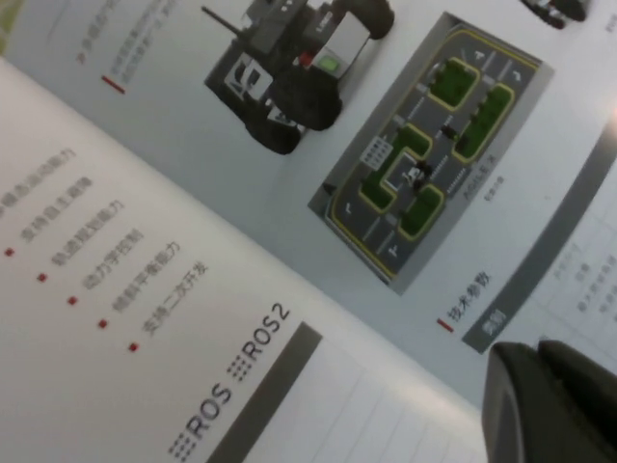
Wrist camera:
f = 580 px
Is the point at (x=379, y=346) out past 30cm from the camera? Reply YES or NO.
NO.
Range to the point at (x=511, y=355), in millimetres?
103mm.
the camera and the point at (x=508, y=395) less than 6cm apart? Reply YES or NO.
NO.
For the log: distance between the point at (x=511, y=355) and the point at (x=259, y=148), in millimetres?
134mm.
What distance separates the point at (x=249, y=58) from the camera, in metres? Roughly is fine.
0.22m.
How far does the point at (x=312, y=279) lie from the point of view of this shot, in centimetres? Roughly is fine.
20cm.
